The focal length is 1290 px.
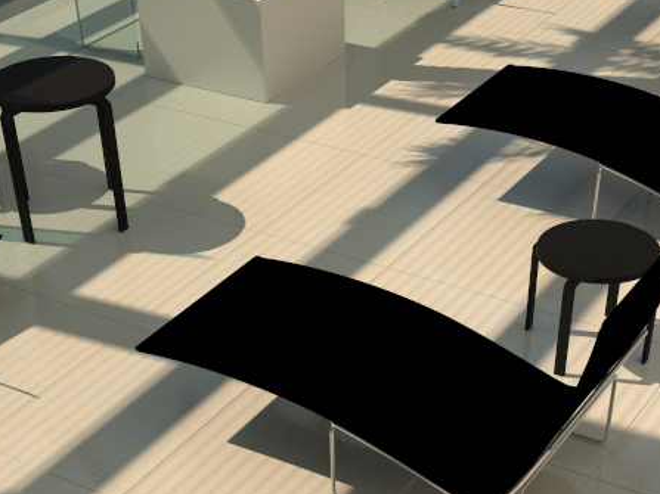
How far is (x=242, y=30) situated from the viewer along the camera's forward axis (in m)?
8.84

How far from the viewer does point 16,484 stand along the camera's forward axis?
5427 mm

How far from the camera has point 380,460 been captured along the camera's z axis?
552cm

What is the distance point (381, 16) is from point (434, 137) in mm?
2166

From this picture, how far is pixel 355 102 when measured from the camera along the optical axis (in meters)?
8.95

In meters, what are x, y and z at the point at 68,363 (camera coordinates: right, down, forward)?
(-1.26, 0.55, 6.26)

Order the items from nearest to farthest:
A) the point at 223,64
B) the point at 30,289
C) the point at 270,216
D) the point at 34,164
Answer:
1. the point at 30,289
2. the point at 270,216
3. the point at 34,164
4. the point at 223,64

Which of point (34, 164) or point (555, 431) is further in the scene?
point (34, 164)

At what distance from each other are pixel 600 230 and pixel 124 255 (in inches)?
101

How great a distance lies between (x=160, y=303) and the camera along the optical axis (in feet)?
22.1

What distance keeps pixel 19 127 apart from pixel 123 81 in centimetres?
93

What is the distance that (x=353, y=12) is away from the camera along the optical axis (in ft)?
34.3

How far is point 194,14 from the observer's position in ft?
29.5

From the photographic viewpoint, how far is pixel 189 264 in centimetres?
709

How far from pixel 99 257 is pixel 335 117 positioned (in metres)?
2.19

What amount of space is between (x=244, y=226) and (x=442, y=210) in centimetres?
112

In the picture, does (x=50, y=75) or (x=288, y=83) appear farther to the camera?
(x=288, y=83)

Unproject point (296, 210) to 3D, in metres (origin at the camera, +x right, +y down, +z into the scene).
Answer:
(-0.19, -0.19, 7.62)

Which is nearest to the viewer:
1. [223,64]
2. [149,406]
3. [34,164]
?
[149,406]

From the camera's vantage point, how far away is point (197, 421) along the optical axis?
5.81 metres

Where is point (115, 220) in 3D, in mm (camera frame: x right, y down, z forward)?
(-1210, -139, 7567)

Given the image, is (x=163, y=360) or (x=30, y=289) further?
(x=30, y=289)

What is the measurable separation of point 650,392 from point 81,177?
3.79 meters
